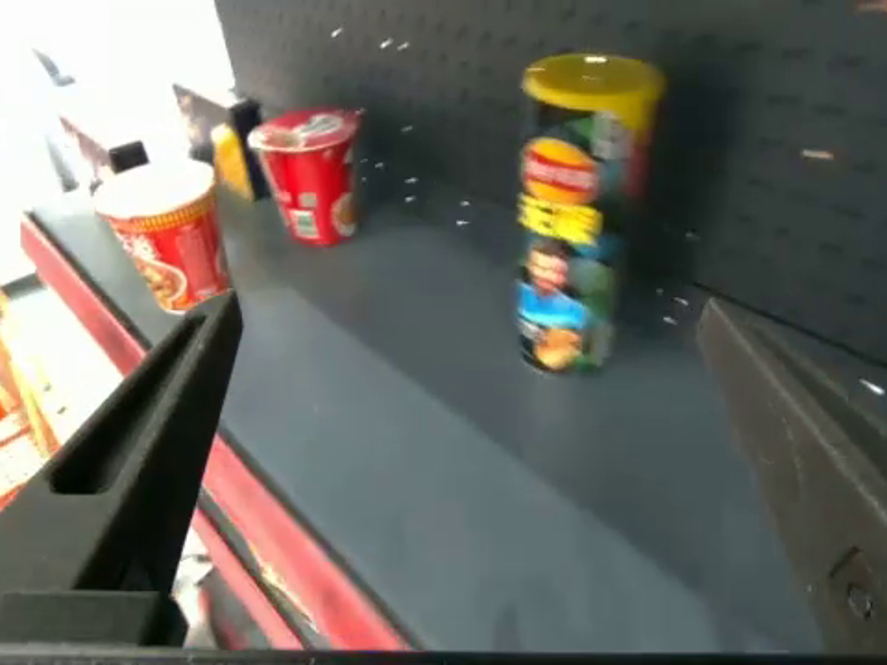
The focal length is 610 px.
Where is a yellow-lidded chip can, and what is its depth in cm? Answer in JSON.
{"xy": [592, 91], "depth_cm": 32.2}
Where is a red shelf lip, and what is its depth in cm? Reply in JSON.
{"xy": [346, 616], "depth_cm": 33.5}
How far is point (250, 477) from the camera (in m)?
0.394
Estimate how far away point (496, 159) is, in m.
0.529
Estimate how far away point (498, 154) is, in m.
0.523
